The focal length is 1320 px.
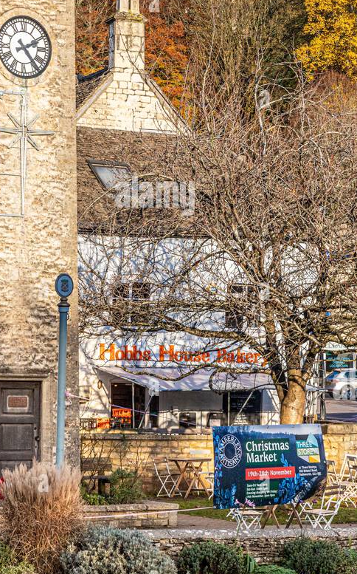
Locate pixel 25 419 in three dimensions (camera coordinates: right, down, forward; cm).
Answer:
(-249, 216, 2156)

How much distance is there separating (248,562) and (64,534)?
8.36 feet

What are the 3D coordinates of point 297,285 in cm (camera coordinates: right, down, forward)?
(223, -3, 2477)

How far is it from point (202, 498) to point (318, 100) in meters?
9.79

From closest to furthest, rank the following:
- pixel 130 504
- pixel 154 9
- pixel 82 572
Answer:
pixel 82 572, pixel 130 504, pixel 154 9

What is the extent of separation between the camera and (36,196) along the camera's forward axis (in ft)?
71.3

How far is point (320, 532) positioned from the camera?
18.8 meters

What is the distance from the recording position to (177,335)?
3221 cm

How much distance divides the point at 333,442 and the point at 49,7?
37.5 ft

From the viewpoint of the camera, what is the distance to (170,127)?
4067cm

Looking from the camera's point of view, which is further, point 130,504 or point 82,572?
point 130,504

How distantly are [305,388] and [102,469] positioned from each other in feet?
14.3

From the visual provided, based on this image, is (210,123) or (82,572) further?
(210,123)

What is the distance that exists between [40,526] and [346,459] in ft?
33.3

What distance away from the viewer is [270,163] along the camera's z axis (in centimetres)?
2508

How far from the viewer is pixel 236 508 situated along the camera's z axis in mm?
19991

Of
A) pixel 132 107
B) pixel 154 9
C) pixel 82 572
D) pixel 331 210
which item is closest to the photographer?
pixel 82 572

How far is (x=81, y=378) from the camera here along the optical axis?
31366 millimetres

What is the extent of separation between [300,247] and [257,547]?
7648 millimetres

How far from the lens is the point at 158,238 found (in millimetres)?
26308

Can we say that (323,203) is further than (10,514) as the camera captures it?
Yes

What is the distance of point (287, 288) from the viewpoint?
24.5m

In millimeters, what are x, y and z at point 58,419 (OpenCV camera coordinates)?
(-1653, 1818, 18286)
